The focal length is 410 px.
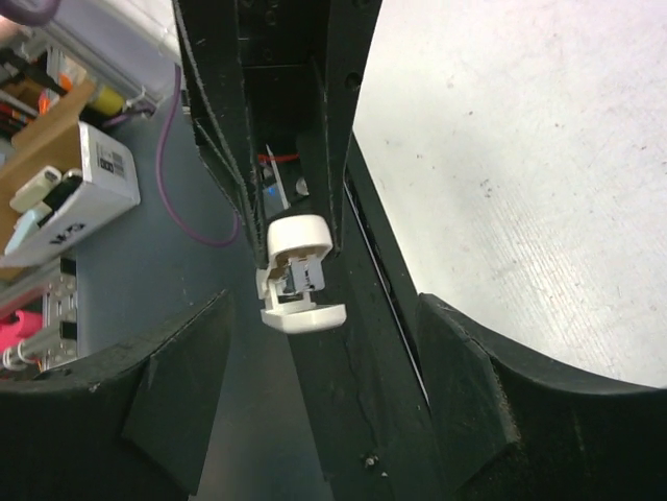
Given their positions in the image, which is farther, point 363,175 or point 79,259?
point 79,259

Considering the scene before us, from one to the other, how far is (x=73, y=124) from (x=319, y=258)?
0.69m

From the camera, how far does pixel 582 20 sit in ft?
1.57

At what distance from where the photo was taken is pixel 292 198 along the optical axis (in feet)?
1.88

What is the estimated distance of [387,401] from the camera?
0.43 meters

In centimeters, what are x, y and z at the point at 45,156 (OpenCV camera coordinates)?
(-51.3, -16.6, 72.7)

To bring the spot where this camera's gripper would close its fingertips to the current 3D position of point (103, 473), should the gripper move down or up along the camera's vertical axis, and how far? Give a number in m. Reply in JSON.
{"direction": "down", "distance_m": 0.018}

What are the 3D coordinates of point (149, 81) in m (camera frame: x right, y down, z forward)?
(-0.338, -0.310, 0.756)

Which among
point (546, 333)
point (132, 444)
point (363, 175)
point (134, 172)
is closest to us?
point (132, 444)

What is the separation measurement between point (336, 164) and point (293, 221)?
32 millimetres

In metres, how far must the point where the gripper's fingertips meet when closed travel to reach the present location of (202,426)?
0.06

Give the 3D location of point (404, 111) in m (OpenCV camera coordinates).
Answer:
(0.097, -0.182, 0.542)

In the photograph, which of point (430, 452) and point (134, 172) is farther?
point (134, 172)

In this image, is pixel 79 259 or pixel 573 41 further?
pixel 79 259

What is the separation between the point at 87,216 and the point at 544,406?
75.4cm

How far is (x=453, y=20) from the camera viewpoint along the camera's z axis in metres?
0.56

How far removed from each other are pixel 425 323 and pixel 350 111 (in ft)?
0.32

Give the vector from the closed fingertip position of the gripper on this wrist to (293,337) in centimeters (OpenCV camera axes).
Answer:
(-4.4, 9.0, 35.6)

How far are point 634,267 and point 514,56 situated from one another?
287 mm

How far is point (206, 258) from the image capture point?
60.7 cm

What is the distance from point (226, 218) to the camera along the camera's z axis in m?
0.61

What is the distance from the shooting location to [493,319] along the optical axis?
1.368ft

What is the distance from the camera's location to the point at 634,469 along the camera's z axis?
0.158ft

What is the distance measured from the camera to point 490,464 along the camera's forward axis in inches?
3.18

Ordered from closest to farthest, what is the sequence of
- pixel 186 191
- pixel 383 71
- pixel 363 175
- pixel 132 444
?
1. pixel 132 444
2. pixel 363 175
3. pixel 383 71
4. pixel 186 191

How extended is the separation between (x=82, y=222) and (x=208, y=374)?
68.4 cm

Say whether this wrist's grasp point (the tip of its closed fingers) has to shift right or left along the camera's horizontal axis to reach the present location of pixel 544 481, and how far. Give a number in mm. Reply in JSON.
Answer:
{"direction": "right", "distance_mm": 37}
